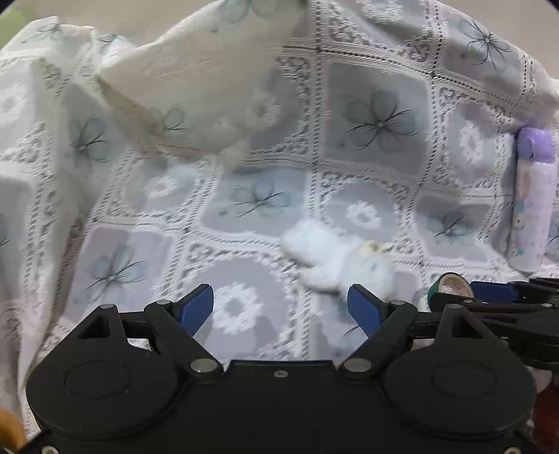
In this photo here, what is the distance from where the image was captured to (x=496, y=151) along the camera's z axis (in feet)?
0.731

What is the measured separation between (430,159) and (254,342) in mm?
242

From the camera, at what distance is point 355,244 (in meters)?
0.207

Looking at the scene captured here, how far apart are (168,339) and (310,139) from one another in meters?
0.239

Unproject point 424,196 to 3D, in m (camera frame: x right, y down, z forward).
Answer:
(0.167, -0.036, 0.269)

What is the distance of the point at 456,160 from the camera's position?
0.229 metres

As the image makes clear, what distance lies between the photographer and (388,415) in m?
0.040

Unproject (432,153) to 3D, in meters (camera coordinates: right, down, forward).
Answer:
(0.156, -0.077, 0.228)

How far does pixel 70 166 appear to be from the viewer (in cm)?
18.3

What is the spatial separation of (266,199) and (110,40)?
278 millimetres

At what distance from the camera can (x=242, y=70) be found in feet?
0.689

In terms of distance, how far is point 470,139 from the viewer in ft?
0.718

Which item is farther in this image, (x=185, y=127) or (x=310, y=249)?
(x=185, y=127)

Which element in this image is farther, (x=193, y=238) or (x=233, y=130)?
(x=233, y=130)

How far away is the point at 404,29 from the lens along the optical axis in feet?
0.545

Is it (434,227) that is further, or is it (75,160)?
(434,227)

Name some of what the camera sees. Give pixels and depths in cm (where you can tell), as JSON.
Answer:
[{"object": "floral lace cloth", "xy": [266, 196]}, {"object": "cloth-covered cushion", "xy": [196, 84], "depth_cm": 21.8}, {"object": "small white fluffy plush toy", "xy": [344, 260], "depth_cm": 20.2}]

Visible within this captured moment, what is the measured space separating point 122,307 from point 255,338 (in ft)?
0.372
